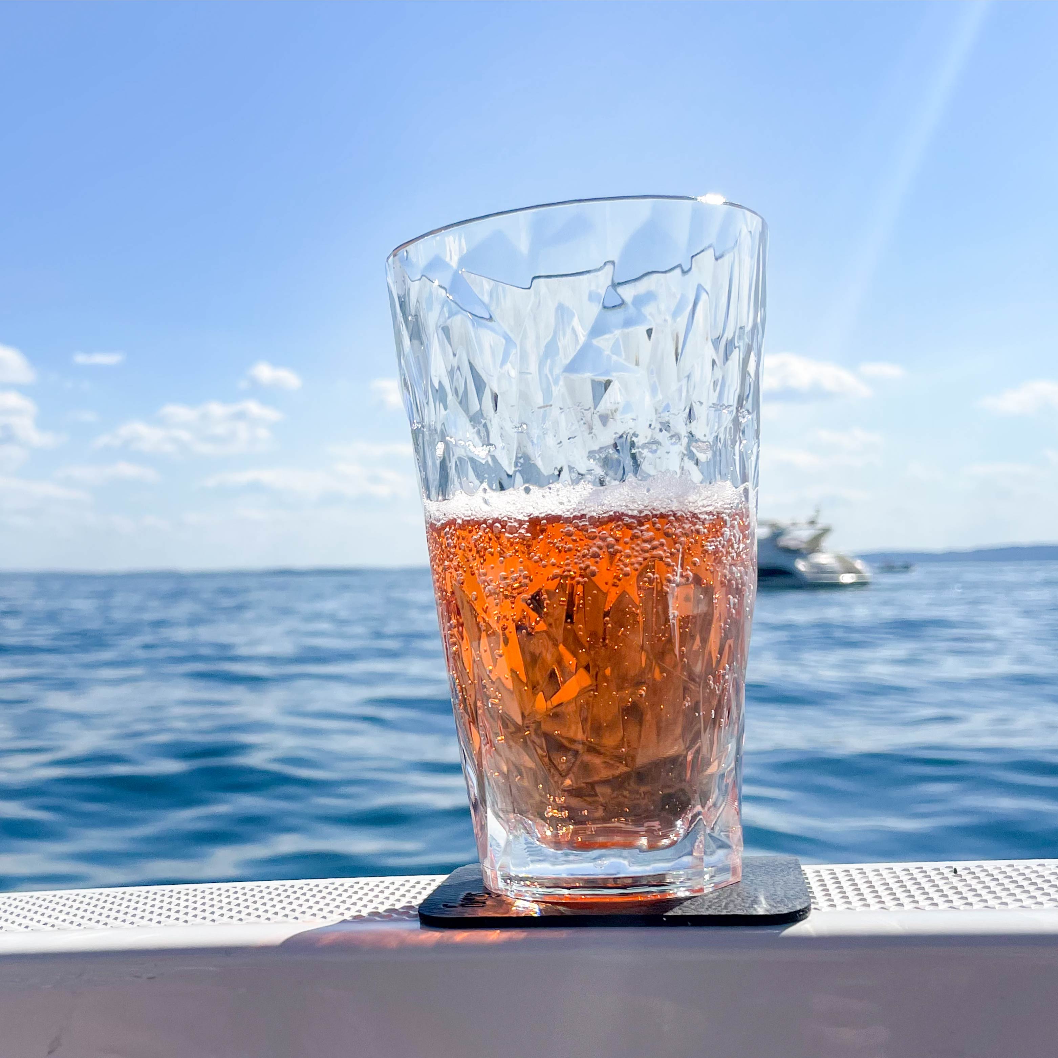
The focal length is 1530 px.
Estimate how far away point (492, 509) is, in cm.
34.2
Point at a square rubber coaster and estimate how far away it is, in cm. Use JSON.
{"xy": [720, 907], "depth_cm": 33.1}
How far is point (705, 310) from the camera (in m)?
0.34
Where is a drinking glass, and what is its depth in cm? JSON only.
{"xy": [594, 528], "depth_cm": 33.4}
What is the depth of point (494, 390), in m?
0.34
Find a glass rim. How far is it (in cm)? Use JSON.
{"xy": [551, 205], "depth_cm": 33.5}
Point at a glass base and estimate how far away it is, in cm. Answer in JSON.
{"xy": [612, 871], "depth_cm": 33.4}
